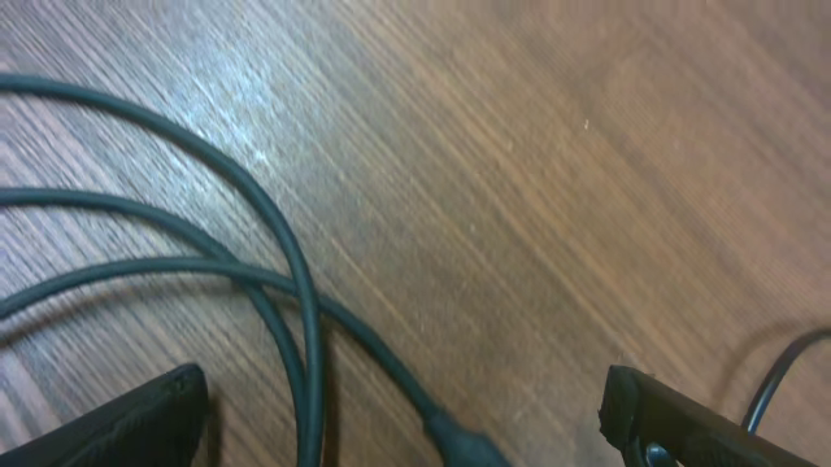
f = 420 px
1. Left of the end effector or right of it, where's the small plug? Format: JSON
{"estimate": "right"}
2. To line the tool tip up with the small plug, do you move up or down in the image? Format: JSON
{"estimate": "down"}
